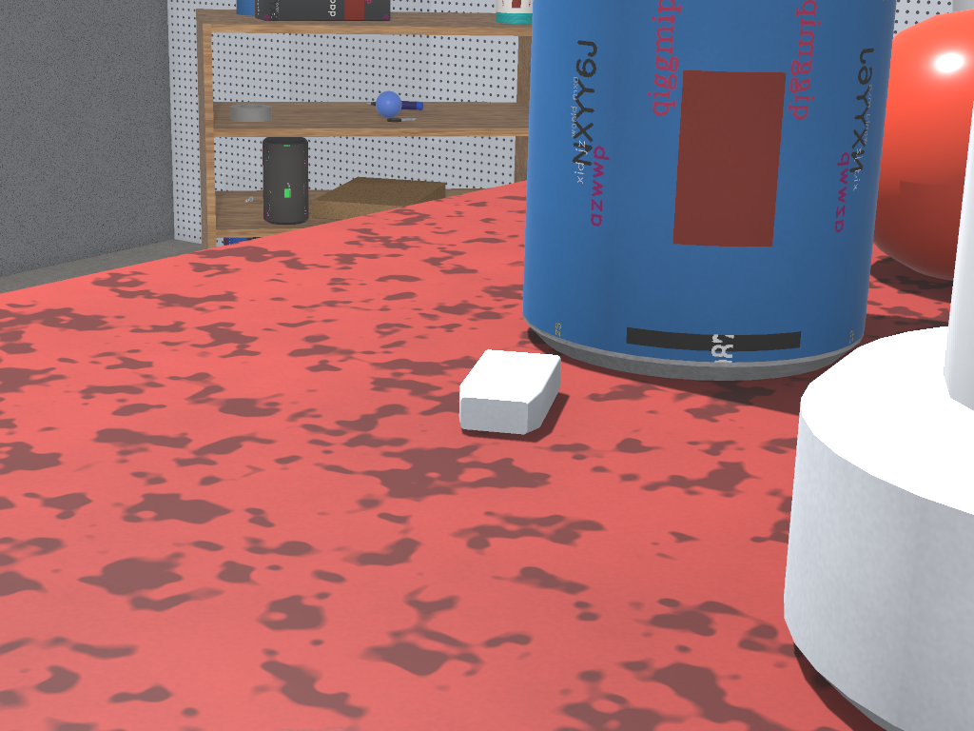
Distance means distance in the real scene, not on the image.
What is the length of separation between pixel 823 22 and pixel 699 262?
0.165 ft

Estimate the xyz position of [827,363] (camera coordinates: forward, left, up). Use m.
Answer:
(0.321, -0.070, 0.000)

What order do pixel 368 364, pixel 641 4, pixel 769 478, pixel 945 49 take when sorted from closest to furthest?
pixel 769 478 → pixel 641 4 → pixel 368 364 → pixel 945 49

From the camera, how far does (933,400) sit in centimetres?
18.4

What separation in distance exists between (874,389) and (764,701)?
39mm

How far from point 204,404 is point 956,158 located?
0.189 metres

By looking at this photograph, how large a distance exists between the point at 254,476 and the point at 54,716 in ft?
0.262

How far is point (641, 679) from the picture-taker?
0.189m

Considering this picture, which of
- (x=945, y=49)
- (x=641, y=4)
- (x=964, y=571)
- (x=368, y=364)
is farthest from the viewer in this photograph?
(x=945, y=49)

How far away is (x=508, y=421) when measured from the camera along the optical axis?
274 mm

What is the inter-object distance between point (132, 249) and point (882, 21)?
399.2 cm

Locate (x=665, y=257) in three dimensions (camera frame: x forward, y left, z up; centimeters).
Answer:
(30.2, -3.5, 2.1)

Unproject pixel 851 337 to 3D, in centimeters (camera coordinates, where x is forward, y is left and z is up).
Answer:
(32.1, -7.5, 0.6)

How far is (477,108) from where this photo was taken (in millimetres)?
2500

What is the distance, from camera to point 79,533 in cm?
22.8

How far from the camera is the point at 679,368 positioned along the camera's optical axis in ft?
1.012

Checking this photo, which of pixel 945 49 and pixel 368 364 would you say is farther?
pixel 945 49

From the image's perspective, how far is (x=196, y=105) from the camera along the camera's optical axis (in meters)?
4.148

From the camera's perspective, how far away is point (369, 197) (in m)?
2.358

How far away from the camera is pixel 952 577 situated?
16.3cm

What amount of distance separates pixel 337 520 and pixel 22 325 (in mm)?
133
